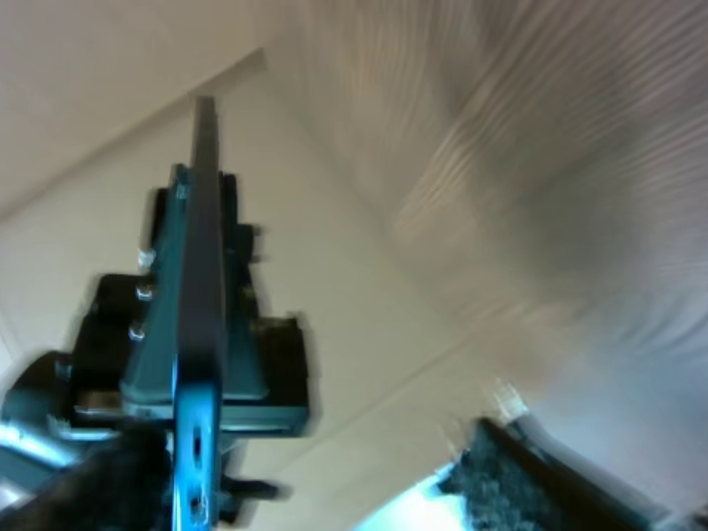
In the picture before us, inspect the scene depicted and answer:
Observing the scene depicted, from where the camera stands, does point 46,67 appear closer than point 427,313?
Yes

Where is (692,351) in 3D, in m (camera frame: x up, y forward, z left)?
(-0.050, 0.288, -0.196)

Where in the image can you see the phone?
(195, 309)

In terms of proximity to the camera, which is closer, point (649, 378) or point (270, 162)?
point (649, 378)

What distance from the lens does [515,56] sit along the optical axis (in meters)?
0.254

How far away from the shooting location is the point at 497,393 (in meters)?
0.828

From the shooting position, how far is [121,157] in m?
0.846

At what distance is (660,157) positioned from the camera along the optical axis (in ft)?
0.706

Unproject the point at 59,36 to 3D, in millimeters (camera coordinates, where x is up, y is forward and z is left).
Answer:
(272, 540, 348)

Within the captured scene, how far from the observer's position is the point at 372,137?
22.87 inches

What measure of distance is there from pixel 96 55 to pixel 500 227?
55.3cm

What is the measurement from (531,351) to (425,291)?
0.973ft

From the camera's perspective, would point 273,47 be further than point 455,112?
Yes

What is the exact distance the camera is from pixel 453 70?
31.7cm

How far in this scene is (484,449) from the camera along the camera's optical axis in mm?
86

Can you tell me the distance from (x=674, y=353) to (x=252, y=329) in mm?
272

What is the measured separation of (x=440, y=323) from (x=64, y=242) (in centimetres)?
69.2

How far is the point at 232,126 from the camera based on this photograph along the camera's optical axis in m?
0.862
